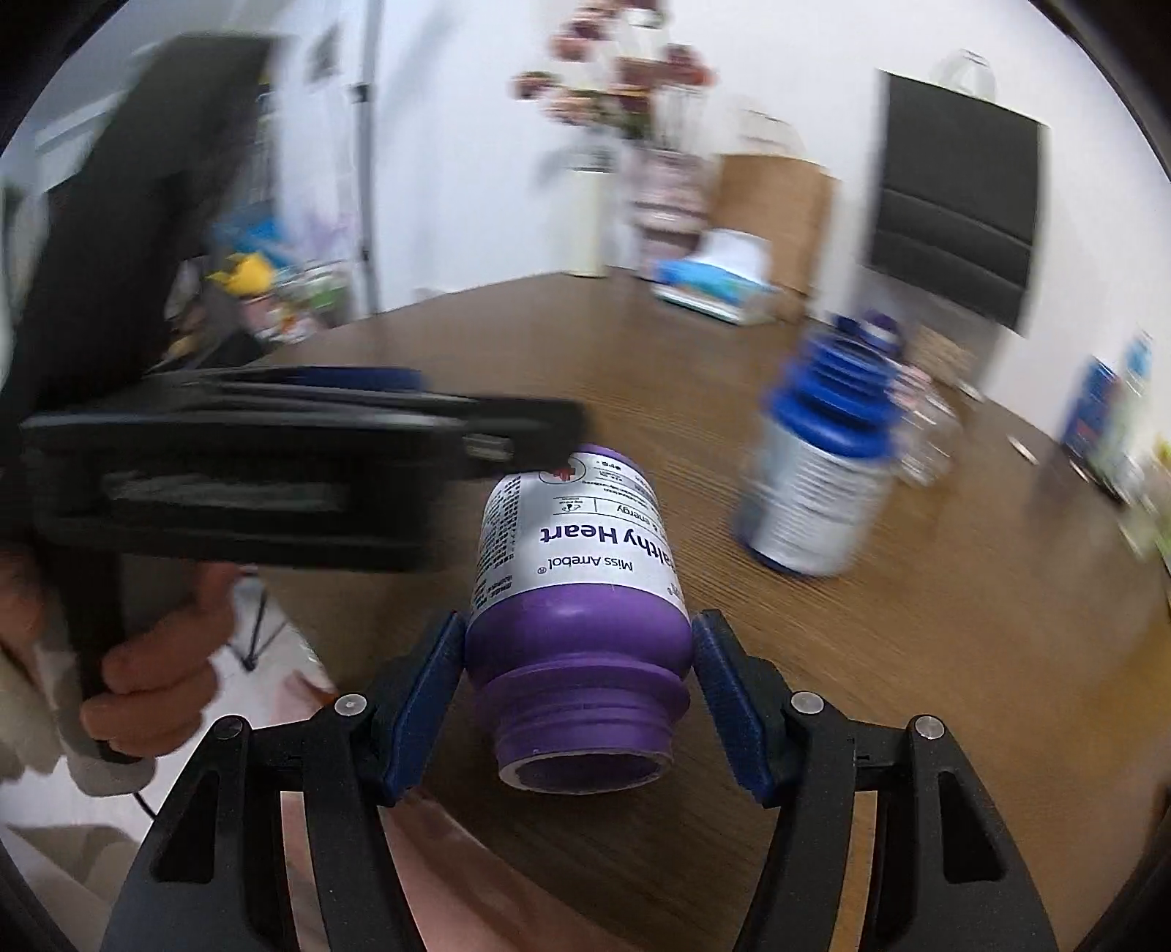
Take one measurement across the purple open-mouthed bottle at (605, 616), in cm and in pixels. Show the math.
Real span ≈ 5.5 cm
Edges: (465, 649), (682, 599)
Span in the image = √((682 − 465)² + (649 − 599)²) = 223 px
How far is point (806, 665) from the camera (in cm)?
15.3
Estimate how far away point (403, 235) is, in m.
1.20
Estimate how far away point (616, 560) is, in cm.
10.7
